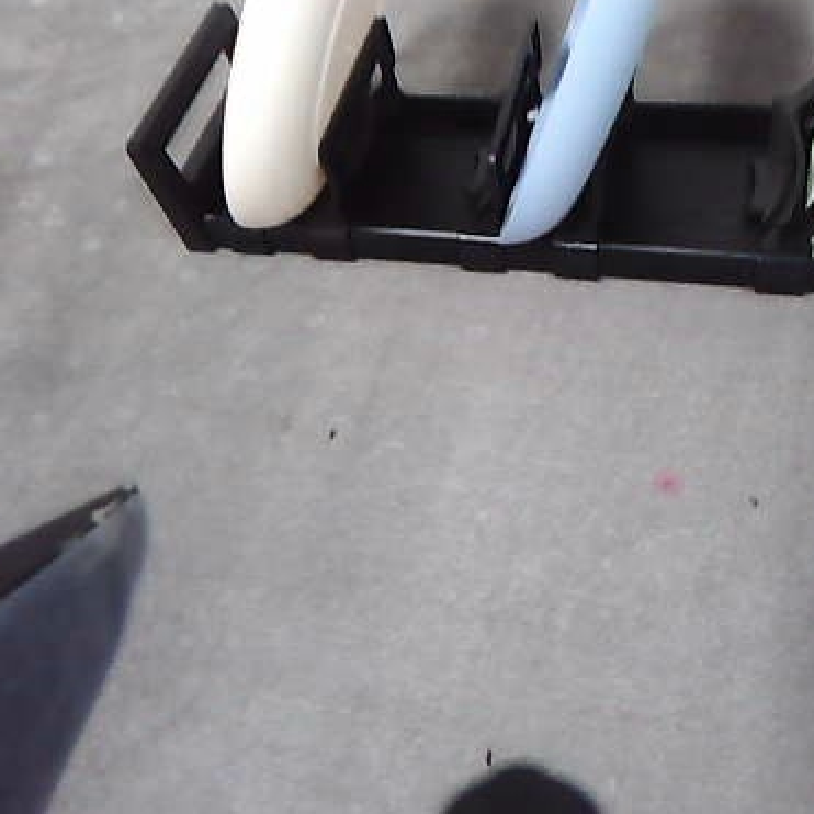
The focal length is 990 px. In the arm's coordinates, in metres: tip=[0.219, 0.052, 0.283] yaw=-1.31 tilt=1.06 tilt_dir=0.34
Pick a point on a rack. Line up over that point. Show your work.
Rack: at (584, 262)
Spot straight below the gripper: below the image
Offset right in the image ≈ 0.007 m
Offset up in the image ≈ 0.269 m
Image right, in the arm's axes = (cos(yaw), sin(yaw)) = (cos(-1.31), sin(-1.31)) = (0.258, -0.966)
Image up, in the arm's axes = (-sin(yaw), cos(yaw)) = (0.966, 0.258)
Move = offset right × image right + offset up × image up = 0.007 × (0.258, -0.966) + 0.269 × (0.966, 0.258) = (0.262, 0.063) m
Goal = tip + move = (0.219, 0.052) + (0.262, 0.063) = (0.481, 0.115) m
Length of the move = √(0.262² + 0.063²) = 0.269 m
Lined up before the move (within 0.02 m)? 0.269 ≥ 0.02, so no
